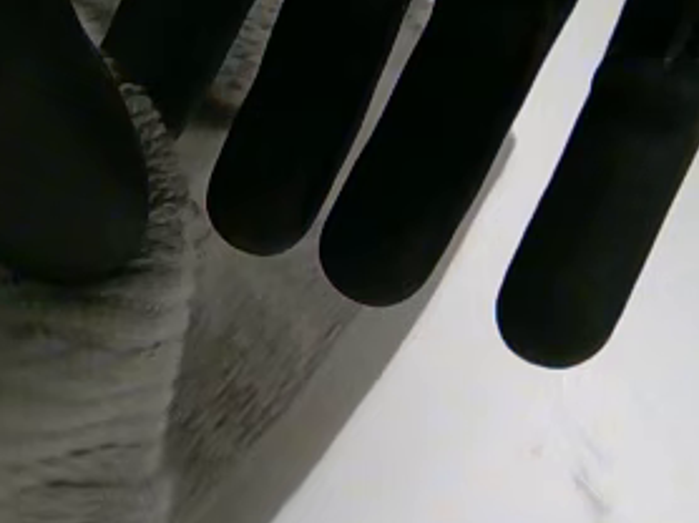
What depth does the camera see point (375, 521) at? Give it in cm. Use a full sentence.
In this image, the depth of point (375, 521) is roughly 27.2 centimeters.
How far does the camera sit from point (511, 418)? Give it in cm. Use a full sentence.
Point (511, 418) has a depth from the camera of 32.9 centimeters.
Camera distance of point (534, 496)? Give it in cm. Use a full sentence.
From the viewpoint of this photo, point (534, 496) is 32.1 centimeters away.
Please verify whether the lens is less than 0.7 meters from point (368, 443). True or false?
true
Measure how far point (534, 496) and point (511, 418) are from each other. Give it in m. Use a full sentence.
Point (534, 496) and point (511, 418) sit about 0.026 meters from each other.
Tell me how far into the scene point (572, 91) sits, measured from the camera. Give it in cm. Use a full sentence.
Measured from the camera, point (572, 91) is 47.7 centimeters away.
